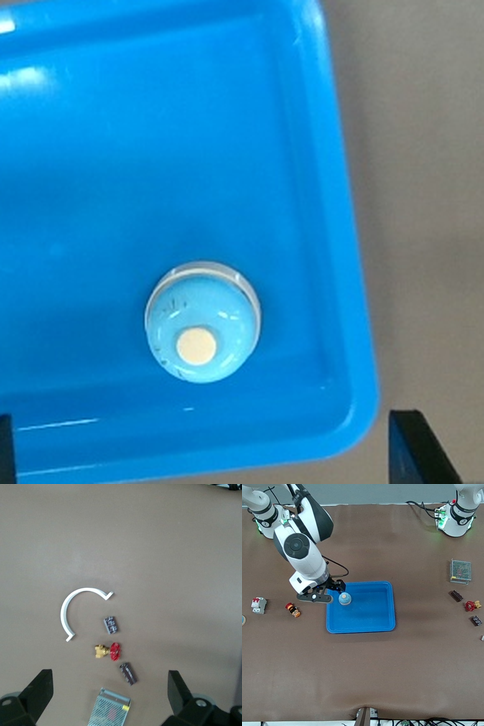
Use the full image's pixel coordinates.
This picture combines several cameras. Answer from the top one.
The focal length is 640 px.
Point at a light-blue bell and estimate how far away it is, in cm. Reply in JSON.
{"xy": [201, 321], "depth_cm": 32.5}
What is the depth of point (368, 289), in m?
0.357
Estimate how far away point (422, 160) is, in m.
0.341
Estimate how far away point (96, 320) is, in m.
0.369
